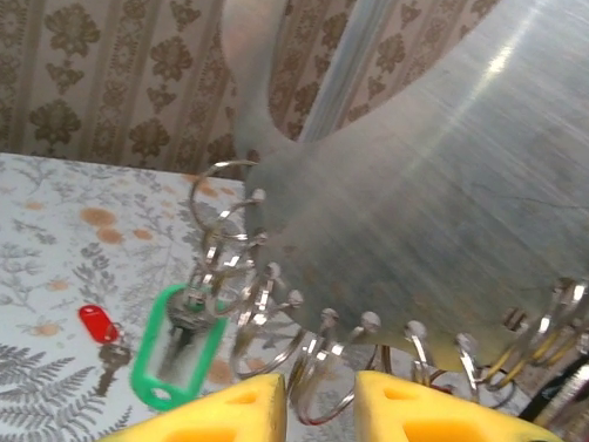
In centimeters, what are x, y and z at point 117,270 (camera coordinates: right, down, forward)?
(-18.3, 5.1, 48.3)

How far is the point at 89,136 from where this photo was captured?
0.726 metres

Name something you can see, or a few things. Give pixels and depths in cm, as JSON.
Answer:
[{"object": "red key", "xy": [97, 325], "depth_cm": 40.4}, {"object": "green key", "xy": [177, 346], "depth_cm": 13.2}]

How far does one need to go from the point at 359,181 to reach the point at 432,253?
0.021m

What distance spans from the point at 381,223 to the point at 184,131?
2.504 feet

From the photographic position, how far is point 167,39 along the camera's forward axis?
70.4 centimetres

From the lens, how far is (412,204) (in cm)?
8.4

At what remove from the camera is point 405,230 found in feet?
0.280

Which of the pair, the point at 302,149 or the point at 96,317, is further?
the point at 96,317

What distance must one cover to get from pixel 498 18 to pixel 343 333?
66mm

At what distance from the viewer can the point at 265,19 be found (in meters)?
0.110

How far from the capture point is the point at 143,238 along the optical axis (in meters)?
0.550

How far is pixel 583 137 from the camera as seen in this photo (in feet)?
0.224

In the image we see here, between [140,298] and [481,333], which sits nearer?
[481,333]

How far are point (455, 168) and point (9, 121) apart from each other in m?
0.732

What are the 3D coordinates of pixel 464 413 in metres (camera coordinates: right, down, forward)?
(0.027, 0.030, 0.070)

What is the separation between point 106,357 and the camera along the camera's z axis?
0.382 m

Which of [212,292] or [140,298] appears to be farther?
[140,298]
